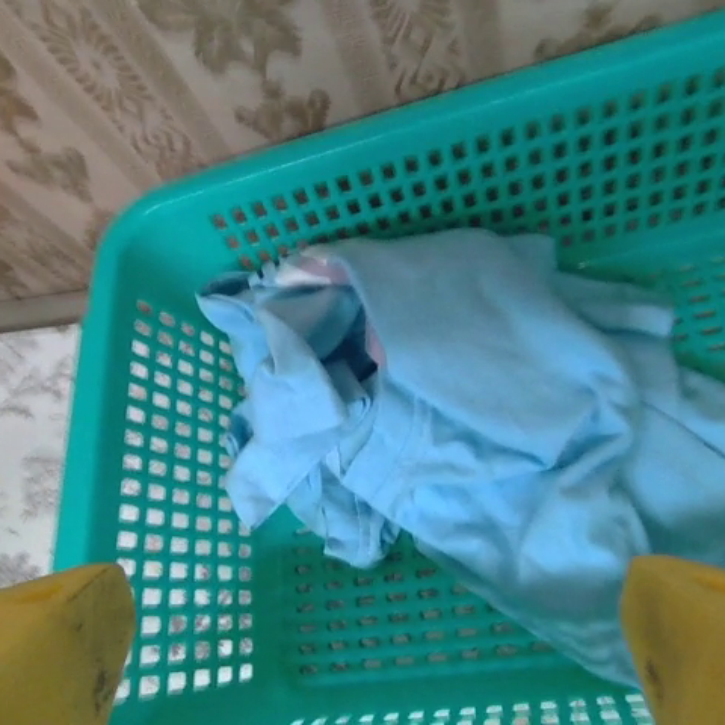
- Reading the photo right to left like a line of Arabic text, do you come to the basket located at [95, 393] before or after the photo's centre?
- After.
- For the slowest grab of the light blue t-shirt located at [487, 393], should the gripper parked at the right or left edge of the picture be used?
- Left.
- To slide the light blue t-shirt located at [487, 393] to the horizontal centre of the photo, which way should it move, left or right?
- Left.
